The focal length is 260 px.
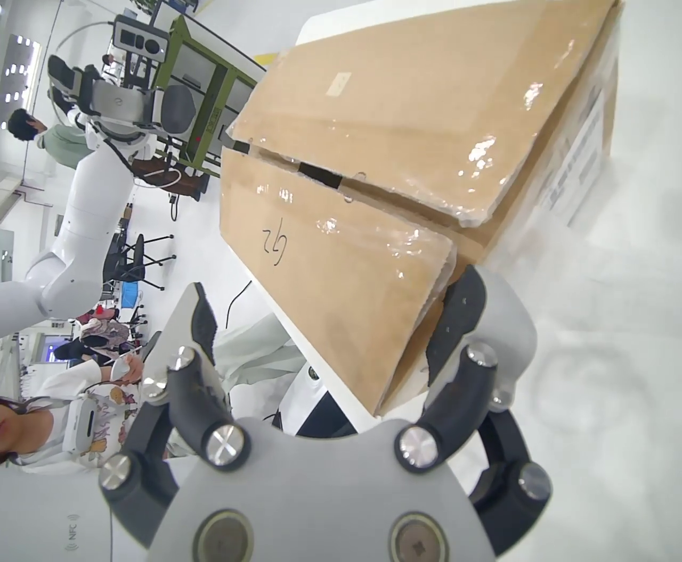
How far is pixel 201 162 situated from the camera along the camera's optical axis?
5.278ft

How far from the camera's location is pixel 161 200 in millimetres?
3769

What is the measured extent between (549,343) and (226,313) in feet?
6.937

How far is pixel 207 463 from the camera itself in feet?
0.176

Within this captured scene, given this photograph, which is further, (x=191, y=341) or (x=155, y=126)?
(x=155, y=126)

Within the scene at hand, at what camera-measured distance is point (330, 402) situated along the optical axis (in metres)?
0.715

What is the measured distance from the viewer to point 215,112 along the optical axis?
58.83 inches

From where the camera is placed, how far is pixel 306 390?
30.33 inches

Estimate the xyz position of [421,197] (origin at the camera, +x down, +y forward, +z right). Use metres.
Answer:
(-0.036, 0.120, 0.044)

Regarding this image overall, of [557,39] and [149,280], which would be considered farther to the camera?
[149,280]

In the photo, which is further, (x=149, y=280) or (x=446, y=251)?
(x=149, y=280)

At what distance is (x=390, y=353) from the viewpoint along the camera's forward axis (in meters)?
0.139

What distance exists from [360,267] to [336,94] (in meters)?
0.138

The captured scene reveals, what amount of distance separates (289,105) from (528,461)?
280 mm

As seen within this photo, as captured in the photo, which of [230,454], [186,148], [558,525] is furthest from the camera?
[186,148]

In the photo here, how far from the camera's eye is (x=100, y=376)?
92.4 cm

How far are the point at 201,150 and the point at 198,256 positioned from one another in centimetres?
137.9

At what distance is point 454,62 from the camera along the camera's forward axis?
0.416 feet

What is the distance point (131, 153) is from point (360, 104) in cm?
40.6

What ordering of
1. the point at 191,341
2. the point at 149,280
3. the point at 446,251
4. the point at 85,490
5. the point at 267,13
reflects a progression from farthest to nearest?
the point at 149,280, the point at 267,13, the point at 85,490, the point at 446,251, the point at 191,341

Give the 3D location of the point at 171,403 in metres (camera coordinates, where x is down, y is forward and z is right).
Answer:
(0.036, 0.069, -0.043)

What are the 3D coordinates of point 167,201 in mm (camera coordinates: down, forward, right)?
(-1035, 3651, -2335)

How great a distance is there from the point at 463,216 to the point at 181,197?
13.153ft
